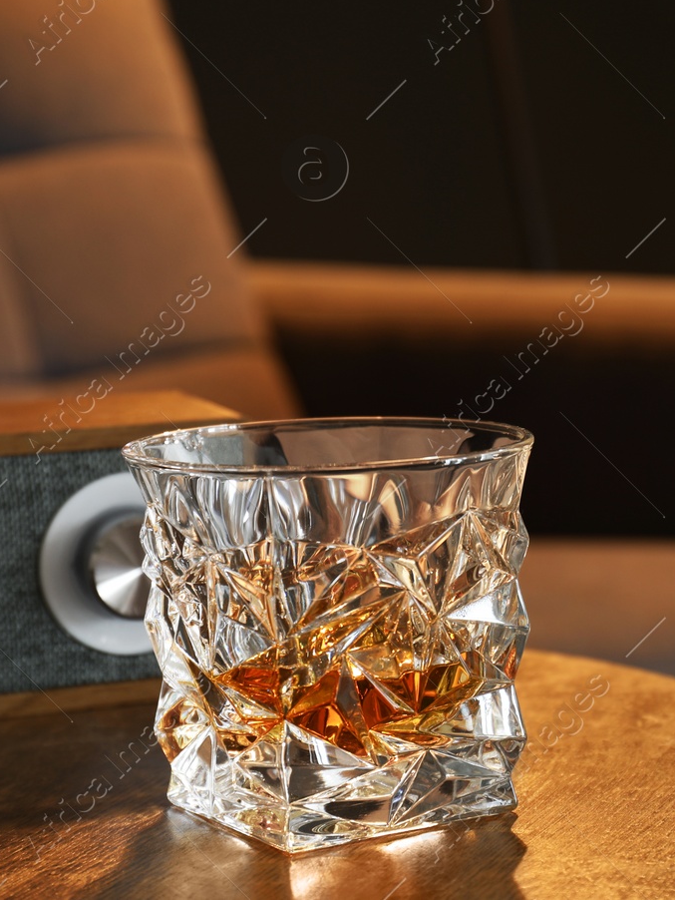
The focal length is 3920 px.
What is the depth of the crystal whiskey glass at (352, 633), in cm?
93.5
